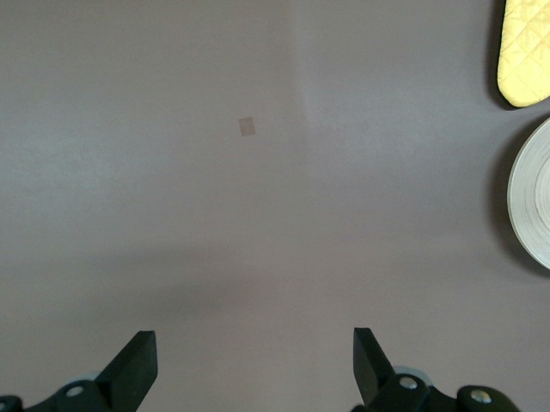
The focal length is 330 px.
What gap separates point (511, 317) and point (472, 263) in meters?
0.124

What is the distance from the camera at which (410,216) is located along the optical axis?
0.575 metres

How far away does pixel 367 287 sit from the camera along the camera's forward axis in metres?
0.585

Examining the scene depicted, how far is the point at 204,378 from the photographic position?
0.599m

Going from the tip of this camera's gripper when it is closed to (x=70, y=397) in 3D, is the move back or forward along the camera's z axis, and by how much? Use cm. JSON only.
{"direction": "back", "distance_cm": 6.5}

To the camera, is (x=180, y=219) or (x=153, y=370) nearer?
(x=153, y=370)

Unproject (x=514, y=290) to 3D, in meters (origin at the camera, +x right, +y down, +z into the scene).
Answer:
(0.420, 0.144, 0.586)

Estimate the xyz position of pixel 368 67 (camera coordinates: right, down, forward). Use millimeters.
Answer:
(152, -239, 555)

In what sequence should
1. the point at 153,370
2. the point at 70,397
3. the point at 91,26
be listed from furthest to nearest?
the point at 91,26 → the point at 153,370 → the point at 70,397

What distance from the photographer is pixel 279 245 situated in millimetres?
578

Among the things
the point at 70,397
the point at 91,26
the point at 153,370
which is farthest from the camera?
the point at 91,26

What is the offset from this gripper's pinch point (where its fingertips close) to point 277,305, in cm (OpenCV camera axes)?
(0.9, 10.6, 42.3)

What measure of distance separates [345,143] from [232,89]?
0.212m

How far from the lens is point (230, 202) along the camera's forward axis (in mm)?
571

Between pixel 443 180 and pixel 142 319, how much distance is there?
58.1cm

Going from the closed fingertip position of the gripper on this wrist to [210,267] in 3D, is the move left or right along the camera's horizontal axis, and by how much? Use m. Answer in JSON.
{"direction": "left", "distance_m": 0.108}

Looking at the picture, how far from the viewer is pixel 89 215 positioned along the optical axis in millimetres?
575

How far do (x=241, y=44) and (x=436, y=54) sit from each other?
12.81 inches

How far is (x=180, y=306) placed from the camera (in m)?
0.587

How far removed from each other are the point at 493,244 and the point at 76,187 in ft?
2.404

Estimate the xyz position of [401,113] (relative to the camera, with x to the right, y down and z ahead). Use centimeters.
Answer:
(21.0, -16.3, 56.1)

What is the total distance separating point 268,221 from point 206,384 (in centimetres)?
32.1

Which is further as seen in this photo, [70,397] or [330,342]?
[330,342]

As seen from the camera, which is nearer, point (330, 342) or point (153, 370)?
point (153, 370)

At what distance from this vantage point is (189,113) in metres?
0.561

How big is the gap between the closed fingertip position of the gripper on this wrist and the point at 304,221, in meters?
0.416

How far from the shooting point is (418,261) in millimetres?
581
